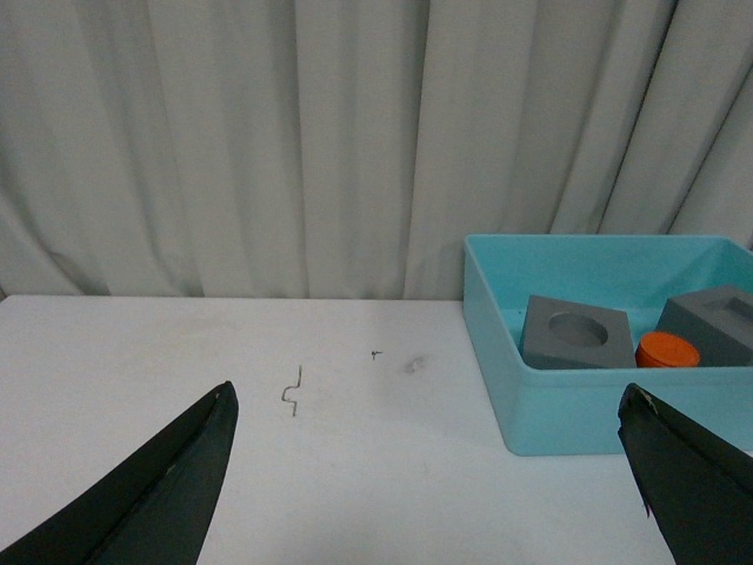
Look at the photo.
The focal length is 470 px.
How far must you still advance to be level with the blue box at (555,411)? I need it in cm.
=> 19.1 centimetres
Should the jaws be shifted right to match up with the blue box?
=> yes
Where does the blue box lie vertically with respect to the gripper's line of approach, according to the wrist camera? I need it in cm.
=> down: 19.5 centimetres
